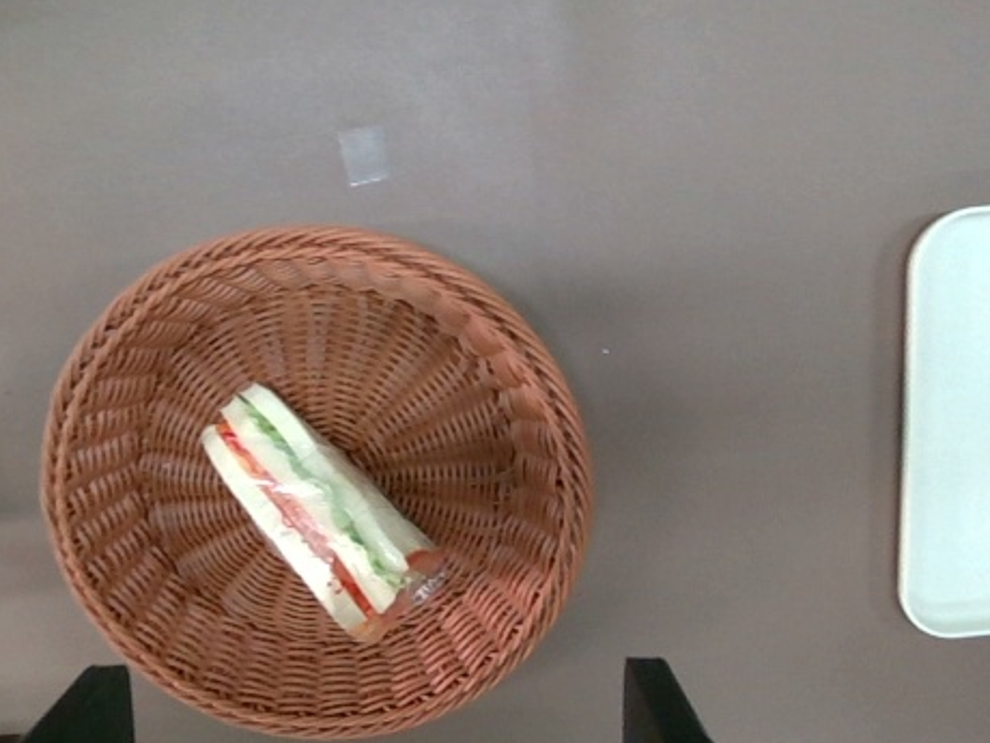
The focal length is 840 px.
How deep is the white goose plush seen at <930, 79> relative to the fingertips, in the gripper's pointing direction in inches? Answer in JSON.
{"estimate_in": null}

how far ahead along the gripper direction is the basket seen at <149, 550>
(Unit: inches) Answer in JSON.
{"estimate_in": 12.8}

